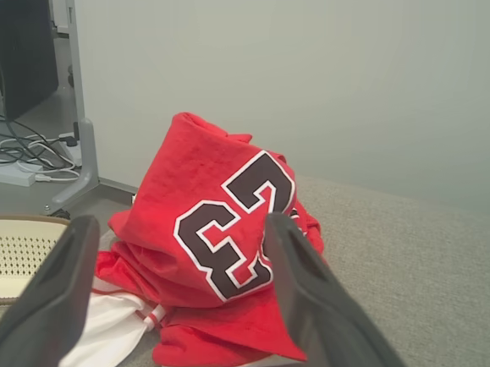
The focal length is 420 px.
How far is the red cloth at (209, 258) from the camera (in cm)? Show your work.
True span ≈ 15.2 cm
Edges: (191, 366), (230, 135)
Span in the image = sqrt((230 - 191)^2 + (366 - 135)^2) = 234 px
Distance from the camera = focal length * true span / span in the image = 420 * 15.2 / 234 = 27.3 cm
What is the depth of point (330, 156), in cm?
81.9
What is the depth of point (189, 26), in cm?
84.2
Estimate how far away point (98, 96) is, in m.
1.03
